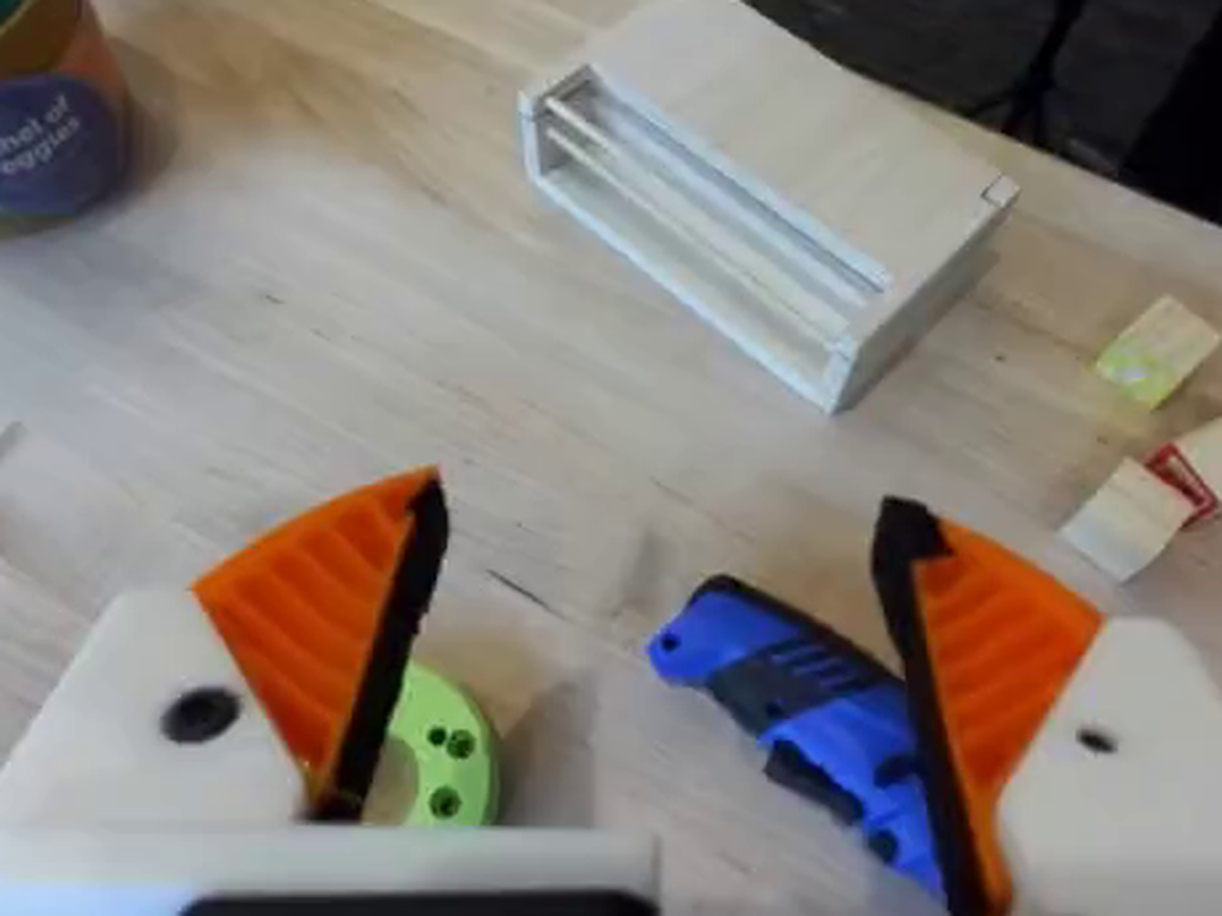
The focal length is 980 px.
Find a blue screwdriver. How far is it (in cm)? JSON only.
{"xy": [802, 712], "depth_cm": 31.9}
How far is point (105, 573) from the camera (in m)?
0.371
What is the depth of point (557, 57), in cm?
49.7
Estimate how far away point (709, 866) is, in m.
0.330
